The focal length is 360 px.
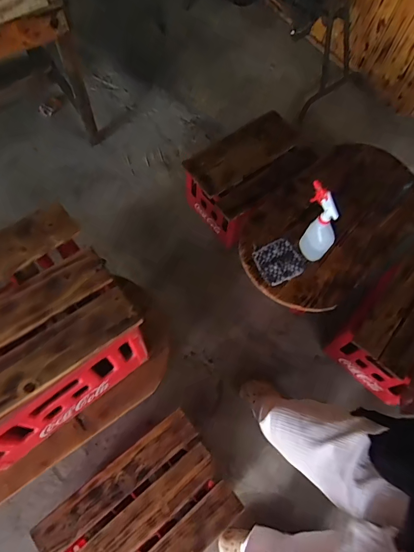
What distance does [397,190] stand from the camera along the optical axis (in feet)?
4.176

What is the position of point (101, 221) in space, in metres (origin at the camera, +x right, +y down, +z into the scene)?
(-0.436, -0.224, 1.481)

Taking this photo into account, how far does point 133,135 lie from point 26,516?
1.503 metres

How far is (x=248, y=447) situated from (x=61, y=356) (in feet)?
2.603

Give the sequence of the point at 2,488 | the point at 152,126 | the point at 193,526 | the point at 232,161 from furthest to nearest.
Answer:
the point at 152,126 → the point at 232,161 → the point at 193,526 → the point at 2,488

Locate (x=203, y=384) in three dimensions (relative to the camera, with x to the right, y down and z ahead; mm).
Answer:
(-11, 387, 1280)

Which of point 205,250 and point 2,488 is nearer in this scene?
point 2,488

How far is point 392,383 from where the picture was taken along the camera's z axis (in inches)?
45.25

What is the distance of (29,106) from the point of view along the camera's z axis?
151.1 cm

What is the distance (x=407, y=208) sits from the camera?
1.273 meters

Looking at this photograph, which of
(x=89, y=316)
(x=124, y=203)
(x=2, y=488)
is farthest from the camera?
(x=124, y=203)

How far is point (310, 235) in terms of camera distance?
1.013 m

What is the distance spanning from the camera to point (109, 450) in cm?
116.1

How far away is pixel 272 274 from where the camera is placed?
41.04 inches

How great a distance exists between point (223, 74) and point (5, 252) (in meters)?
1.613

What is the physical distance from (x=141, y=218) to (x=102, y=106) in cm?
61.3

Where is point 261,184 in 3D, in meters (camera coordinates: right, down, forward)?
(0.208, -0.347, 1.363)

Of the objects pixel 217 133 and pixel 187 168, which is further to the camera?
pixel 217 133

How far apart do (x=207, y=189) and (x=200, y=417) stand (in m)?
0.805

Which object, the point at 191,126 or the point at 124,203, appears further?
the point at 191,126

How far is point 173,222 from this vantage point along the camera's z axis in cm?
157.0

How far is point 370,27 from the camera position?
5.775 ft

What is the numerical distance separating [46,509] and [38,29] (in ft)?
4.834
